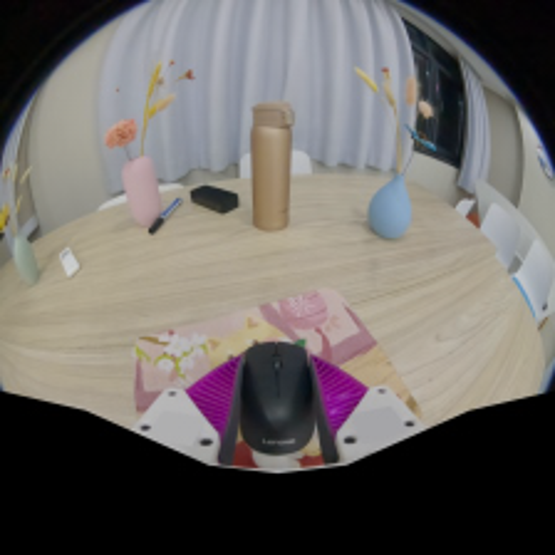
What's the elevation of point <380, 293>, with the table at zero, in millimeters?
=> 0 mm
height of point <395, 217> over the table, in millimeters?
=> 57 mm
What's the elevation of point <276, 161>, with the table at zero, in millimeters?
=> 125 mm
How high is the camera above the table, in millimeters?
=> 200 mm
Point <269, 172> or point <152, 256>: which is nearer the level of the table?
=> point <152, 256>
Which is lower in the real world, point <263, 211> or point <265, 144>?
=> point <263, 211>
